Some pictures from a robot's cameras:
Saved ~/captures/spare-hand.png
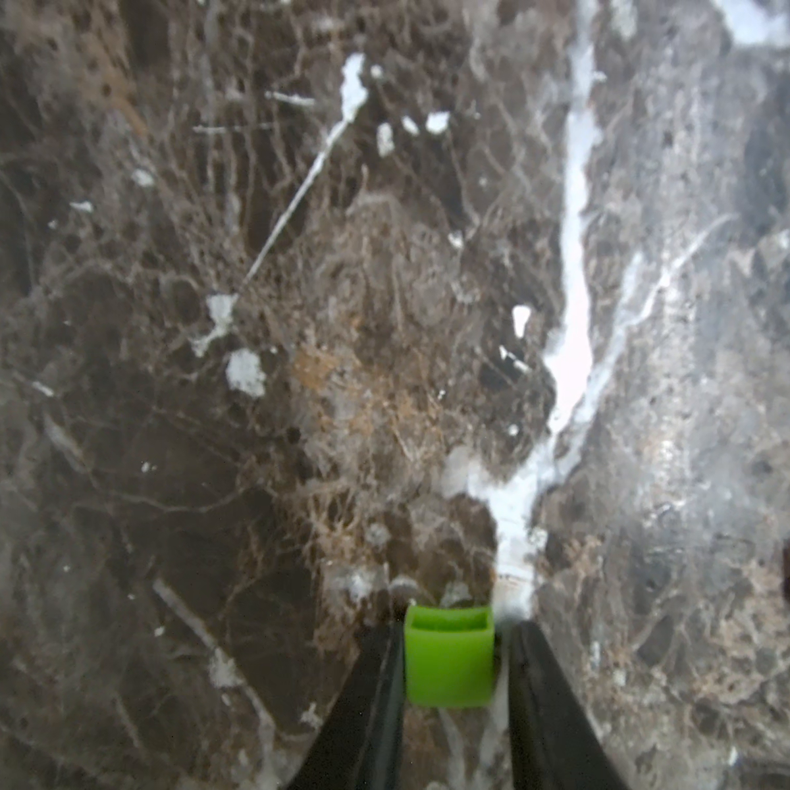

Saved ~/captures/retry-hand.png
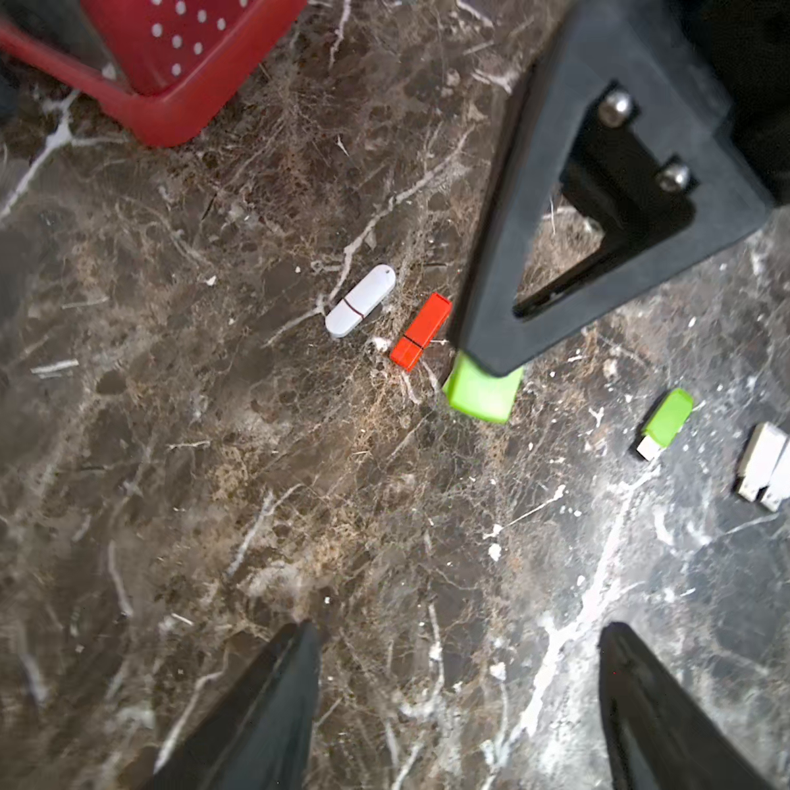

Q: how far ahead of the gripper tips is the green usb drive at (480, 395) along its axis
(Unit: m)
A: 0.048 meters
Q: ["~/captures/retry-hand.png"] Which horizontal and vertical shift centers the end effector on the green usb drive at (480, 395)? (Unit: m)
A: 0.007 meters right; 0.032 meters up
